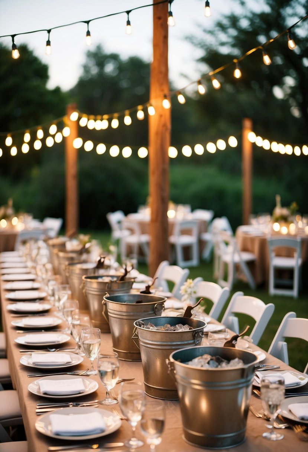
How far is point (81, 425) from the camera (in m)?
1.51
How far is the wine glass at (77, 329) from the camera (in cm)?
224.8
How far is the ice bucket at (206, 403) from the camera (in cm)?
142.0
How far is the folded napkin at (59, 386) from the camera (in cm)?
183.5
